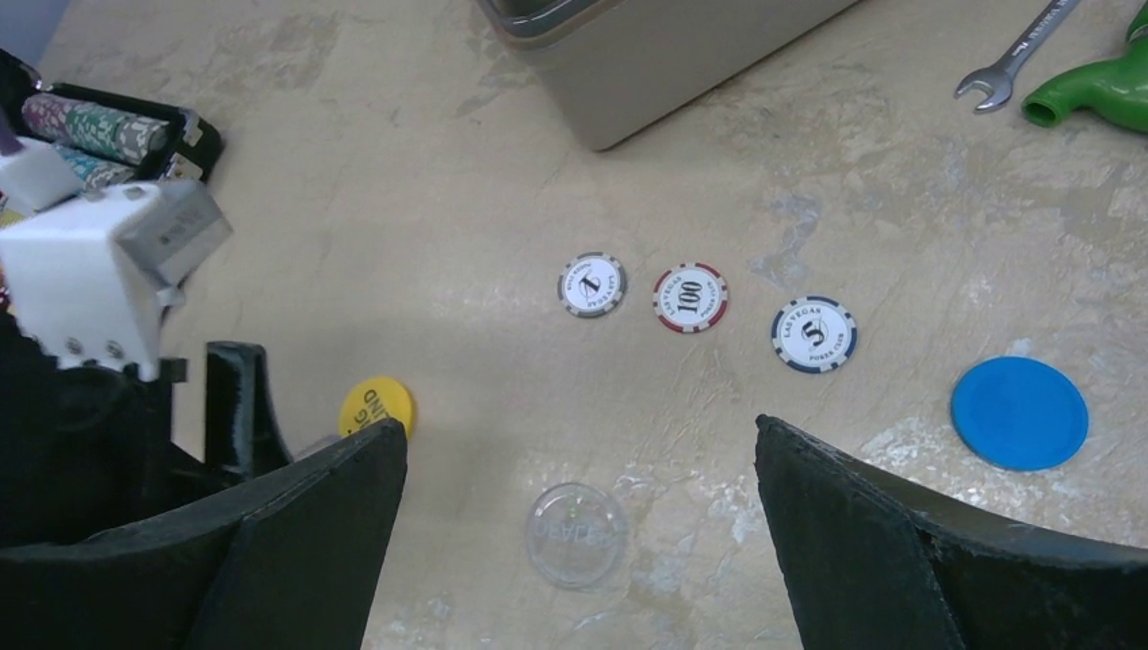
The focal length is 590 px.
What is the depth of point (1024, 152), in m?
0.292
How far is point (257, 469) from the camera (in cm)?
22.4
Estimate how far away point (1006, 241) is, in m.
0.281
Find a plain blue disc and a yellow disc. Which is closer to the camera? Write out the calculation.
Plain blue disc: at (1018, 402), depth ≈ 25.5 cm
Yellow disc: at (377, 400), depth ≈ 35.1 cm
Depths: 25.5 < 35.1
Closer to the camera: plain blue disc
